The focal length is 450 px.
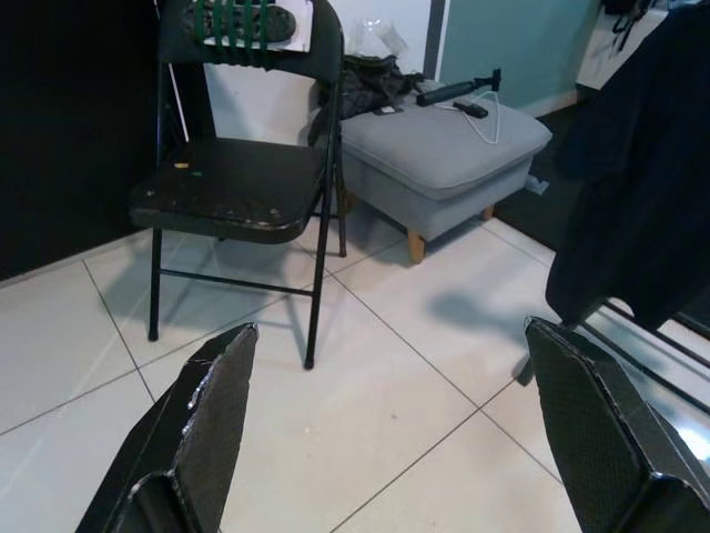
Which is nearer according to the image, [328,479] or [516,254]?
[328,479]

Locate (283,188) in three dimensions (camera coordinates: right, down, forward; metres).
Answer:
(-0.144, -0.147, 0.870)

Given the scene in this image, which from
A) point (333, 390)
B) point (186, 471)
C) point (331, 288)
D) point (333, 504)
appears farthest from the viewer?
point (331, 288)

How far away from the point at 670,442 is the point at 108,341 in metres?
1.106

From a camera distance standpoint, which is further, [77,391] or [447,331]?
[447,331]

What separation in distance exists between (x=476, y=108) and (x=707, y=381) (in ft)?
2.773

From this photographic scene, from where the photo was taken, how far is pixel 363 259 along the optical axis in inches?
48.78

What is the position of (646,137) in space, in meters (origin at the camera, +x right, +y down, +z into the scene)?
(0.411, -0.180, 0.629)

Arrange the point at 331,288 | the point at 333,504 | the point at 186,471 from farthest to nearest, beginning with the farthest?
the point at 331,288, the point at 333,504, the point at 186,471

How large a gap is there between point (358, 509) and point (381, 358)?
318mm

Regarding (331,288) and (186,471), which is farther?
(331,288)

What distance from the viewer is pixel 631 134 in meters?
0.618

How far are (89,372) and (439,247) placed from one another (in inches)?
36.25

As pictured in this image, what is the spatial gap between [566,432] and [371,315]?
1.009m

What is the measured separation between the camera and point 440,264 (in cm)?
123.8

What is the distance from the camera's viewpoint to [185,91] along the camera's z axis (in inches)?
41.00

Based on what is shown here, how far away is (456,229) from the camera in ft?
4.451

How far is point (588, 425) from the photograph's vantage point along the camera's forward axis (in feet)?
0.264

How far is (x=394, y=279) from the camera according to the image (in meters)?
1.191

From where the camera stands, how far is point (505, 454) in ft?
2.822

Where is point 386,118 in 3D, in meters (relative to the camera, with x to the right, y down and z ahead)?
(0.076, -0.378, 1.159)

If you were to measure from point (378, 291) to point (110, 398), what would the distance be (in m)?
0.642

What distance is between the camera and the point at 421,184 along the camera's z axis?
1.011 m
